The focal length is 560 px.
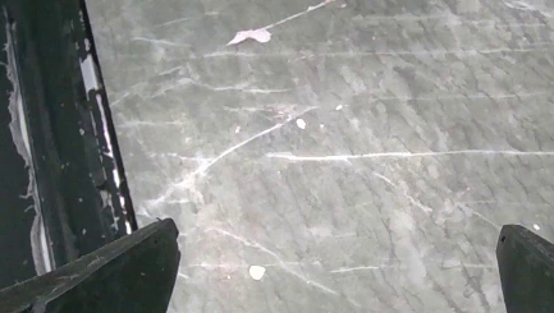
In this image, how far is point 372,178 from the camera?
368mm

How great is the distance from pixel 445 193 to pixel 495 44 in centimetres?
11.3

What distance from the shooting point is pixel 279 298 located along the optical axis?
36.2 cm

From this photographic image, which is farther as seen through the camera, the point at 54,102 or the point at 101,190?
the point at 54,102

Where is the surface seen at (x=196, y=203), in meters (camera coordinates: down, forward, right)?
(0.033, 0.399, -0.055)

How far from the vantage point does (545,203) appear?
33.0 cm

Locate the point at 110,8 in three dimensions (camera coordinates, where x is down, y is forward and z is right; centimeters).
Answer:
(-12.0, 47.4, -13.2)

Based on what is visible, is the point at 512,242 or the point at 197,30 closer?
the point at 512,242

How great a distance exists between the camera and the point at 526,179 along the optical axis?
338 mm

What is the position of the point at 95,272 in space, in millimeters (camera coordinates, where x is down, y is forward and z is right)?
(22, 111, -34)

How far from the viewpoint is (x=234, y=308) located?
0.368 meters

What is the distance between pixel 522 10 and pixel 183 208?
0.276 meters

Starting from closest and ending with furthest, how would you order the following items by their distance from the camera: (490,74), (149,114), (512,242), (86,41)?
(512,242), (490,74), (149,114), (86,41)

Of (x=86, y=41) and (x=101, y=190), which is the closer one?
(x=101, y=190)

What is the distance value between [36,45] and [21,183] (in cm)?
11.7

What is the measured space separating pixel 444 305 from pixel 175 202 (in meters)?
0.197

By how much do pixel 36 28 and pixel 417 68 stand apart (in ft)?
1.031

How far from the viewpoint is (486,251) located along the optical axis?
1.091 feet

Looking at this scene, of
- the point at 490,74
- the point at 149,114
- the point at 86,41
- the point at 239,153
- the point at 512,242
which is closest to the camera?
the point at 512,242

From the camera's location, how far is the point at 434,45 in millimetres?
384

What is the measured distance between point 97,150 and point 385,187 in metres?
0.217

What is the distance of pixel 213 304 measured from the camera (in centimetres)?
37.3

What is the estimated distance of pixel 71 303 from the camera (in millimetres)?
101
